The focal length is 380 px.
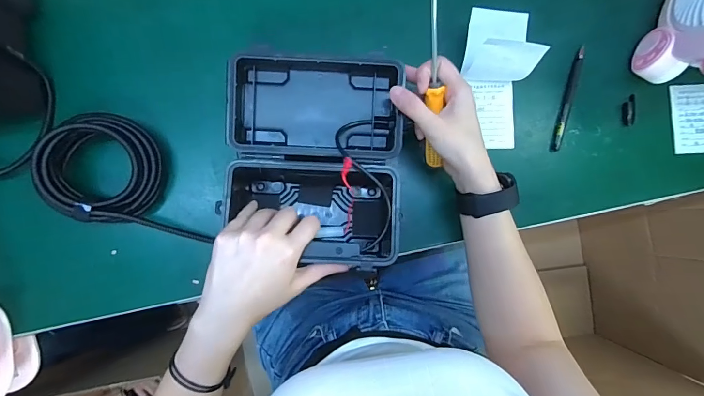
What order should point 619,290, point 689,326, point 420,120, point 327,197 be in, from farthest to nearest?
1. point 619,290
2. point 689,326
3. point 327,197
4. point 420,120

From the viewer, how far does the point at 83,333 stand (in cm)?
82.9

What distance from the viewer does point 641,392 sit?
91.7 cm

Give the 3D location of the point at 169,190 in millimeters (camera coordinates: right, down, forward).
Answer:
(-217, -10, 449)

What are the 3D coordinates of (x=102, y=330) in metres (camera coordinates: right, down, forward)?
(-0.572, 0.303, 0.868)

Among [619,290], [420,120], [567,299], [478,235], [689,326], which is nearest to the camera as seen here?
[420,120]

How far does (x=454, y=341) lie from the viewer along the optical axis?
0.510 meters

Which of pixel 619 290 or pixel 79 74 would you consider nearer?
pixel 79 74

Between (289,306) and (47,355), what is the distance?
52.9 centimetres

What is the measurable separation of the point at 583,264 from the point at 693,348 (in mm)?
331

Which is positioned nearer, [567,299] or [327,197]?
[327,197]

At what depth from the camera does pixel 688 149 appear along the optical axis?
472 mm

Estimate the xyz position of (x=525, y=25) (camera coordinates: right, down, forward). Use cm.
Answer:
(20.2, -20.1, 43.9)

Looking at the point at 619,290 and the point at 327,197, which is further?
the point at 619,290

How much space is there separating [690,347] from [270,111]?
1.014 m

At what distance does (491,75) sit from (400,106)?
130 mm

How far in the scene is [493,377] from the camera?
1.007 ft

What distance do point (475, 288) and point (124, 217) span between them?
39.7cm

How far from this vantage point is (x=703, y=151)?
1.562 feet

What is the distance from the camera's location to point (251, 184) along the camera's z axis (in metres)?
0.450

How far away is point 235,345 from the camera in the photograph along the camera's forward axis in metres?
0.343

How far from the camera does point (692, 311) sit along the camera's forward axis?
81.8 centimetres
